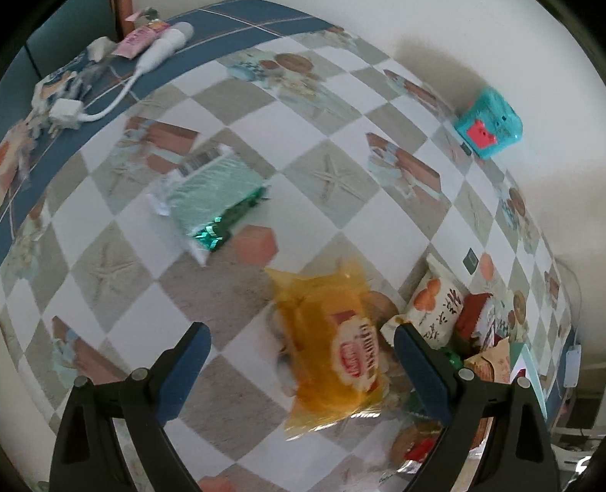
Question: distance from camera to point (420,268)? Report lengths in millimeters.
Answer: 186mm

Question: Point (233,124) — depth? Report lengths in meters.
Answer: 0.185m

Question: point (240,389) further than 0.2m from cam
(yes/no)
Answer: No

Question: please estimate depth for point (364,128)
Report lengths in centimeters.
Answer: 21.5cm

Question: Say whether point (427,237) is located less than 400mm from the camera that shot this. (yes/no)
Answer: Yes

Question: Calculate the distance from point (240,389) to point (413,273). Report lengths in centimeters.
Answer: 16.1cm

